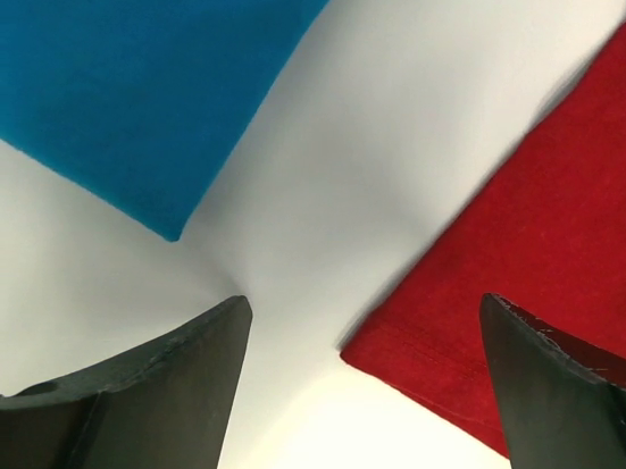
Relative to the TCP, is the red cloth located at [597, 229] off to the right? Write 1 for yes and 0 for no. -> 1
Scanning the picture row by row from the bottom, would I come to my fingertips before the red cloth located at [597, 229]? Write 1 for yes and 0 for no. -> 1
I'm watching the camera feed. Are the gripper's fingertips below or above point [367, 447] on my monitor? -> above
